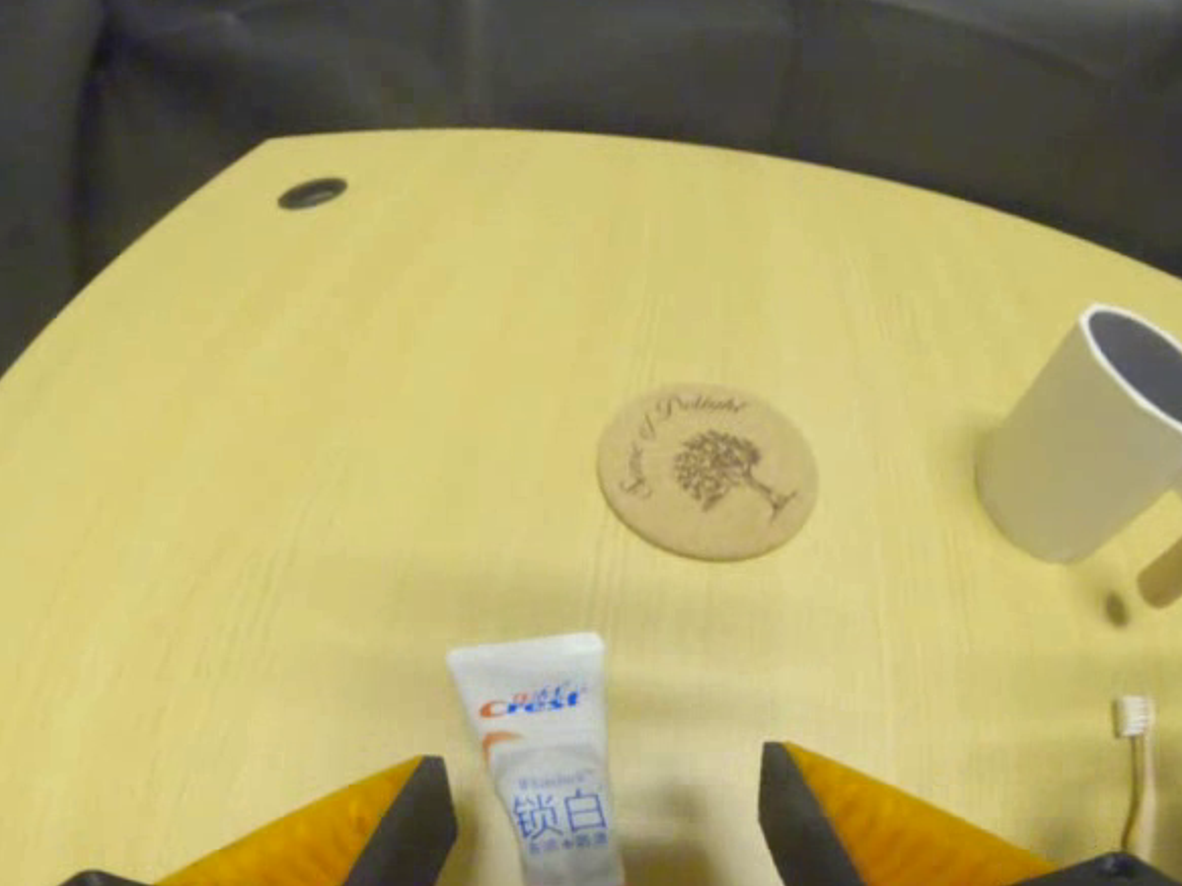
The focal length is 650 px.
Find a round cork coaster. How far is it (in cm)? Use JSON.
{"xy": [702, 449], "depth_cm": 28.2}
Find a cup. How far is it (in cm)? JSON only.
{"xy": [1118, 422], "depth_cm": 19.6}
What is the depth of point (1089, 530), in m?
0.232
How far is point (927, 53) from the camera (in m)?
0.464
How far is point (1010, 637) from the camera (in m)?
0.233
